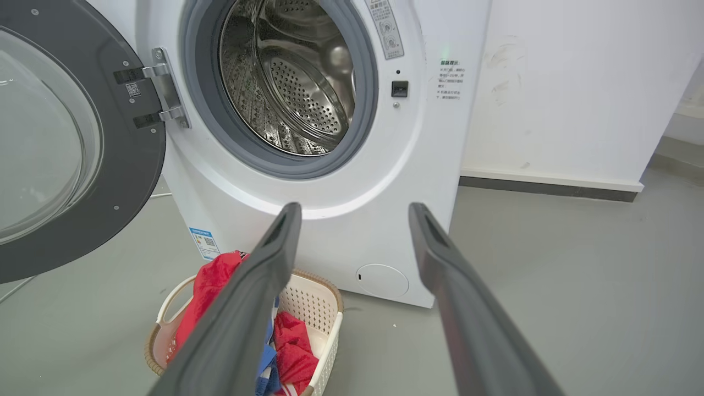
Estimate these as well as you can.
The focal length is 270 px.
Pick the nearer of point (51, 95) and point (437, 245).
Point (437, 245)
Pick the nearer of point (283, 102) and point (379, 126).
Point (379, 126)
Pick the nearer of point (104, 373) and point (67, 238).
Point (67, 238)
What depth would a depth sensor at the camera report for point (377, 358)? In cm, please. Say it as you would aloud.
Fifty-four centimetres
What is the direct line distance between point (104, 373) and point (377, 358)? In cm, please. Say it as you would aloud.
Fifty-six centimetres
